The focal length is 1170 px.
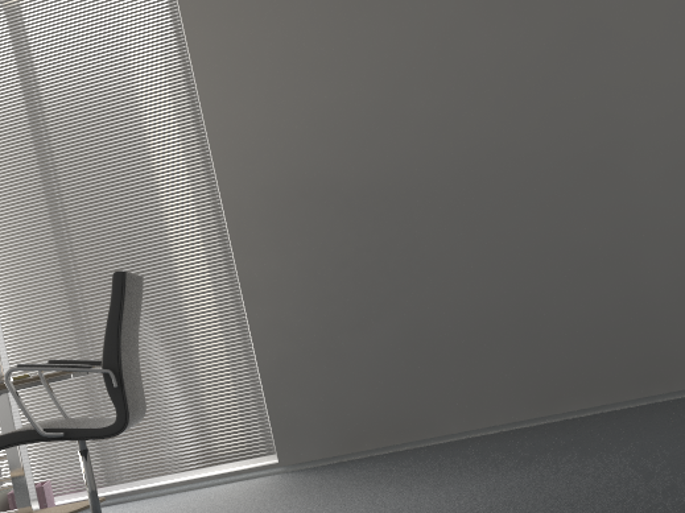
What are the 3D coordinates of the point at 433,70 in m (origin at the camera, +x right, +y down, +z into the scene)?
(0.44, -0.90, 5.73)

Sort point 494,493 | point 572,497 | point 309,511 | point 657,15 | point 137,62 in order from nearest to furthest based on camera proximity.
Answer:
point 572,497 → point 494,493 → point 309,511 → point 657,15 → point 137,62

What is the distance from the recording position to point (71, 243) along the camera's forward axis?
6181mm

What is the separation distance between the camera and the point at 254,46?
592 centimetres

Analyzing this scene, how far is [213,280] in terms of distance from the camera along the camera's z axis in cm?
603

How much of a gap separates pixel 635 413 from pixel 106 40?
3.27 metres

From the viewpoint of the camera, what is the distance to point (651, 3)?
18.2 ft

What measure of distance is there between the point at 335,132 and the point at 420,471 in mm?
1814

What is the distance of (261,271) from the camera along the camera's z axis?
232 inches

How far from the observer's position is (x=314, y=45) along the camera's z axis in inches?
230

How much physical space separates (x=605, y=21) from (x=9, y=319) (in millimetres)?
3424

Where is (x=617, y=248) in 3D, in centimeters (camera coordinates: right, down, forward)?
(128, -4, 556)

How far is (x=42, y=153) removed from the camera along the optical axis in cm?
622

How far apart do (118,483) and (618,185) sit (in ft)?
9.73

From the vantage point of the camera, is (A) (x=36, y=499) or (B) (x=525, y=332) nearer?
(A) (x=36, y=499)

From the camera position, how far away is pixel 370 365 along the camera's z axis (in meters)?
5.79

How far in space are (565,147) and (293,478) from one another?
6.68 feet

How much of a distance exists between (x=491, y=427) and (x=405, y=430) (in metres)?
0.42

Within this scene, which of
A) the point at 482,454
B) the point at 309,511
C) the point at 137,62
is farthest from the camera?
the point at 137,62

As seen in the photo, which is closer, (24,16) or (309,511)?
(309,511)

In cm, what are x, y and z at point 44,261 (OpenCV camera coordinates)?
(-160, 3, 621)

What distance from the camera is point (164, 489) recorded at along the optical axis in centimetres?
598

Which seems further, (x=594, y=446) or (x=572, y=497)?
(x=594, y=446)
